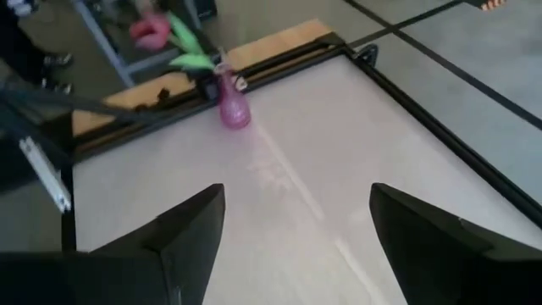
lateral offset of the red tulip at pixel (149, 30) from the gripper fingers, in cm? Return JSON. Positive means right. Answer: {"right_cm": -17.5}
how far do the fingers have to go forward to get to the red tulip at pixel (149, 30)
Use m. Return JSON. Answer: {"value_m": 0.306}
